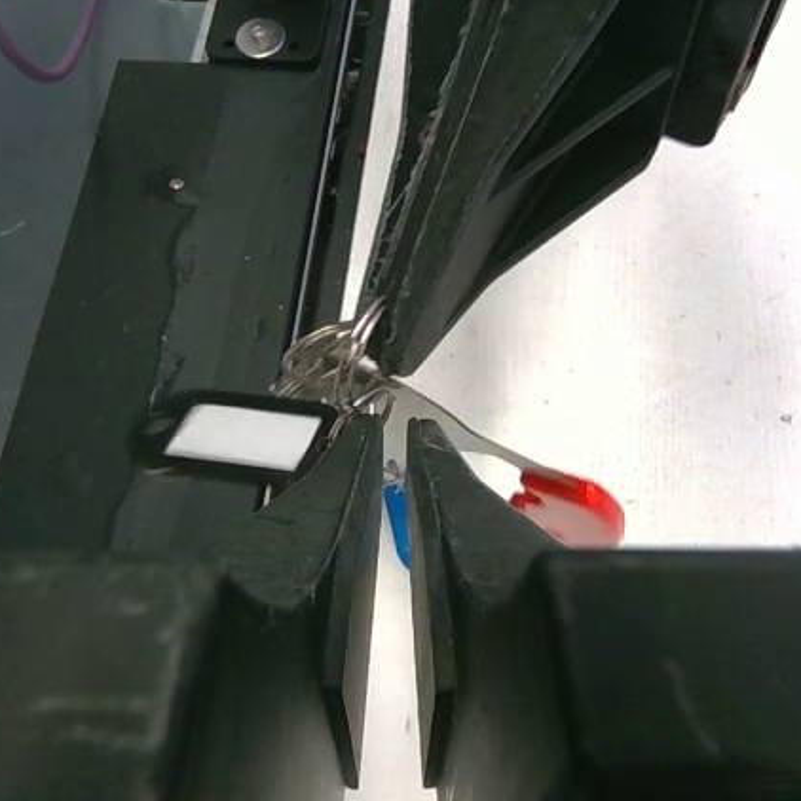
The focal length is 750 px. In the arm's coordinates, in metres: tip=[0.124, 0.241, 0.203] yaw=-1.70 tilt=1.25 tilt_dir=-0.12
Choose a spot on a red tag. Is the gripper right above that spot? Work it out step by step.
Red tag: pixel (574, 507)
Going straight down, the gripper lands at: (422, 552)
Error right in the image ≈ 0.042 m
Error up in the image ≈ -0.008 m (as if seen from straight overhead; perspective puts the point's pixel above the landing spot)
Image right, in the arm's axes = (cos(yaw), sin(yaw)) = (cos(-1.70), sin(-1.70)) = (-0.129, -0.992)
Image up, in the arm's axes = (-sin(yaw), cos(yaw)) = (0.992, -0.129)
Move = error right × image right + error up × image up = 0.042 × (-0.129, -0.992) + (-0.008) × (0.992, -0.129) = (-0.013, -0.041) m
Goal = tip + move = (0.124, 0.241) + (-0.013, -0.041) = (0.111, 0.200) m
Distance to move = √((-0.013)² + (-0.041)²) = 0.043 m
Lined up (within 0.02 m)? 0.043 ≥ 0.02, so no
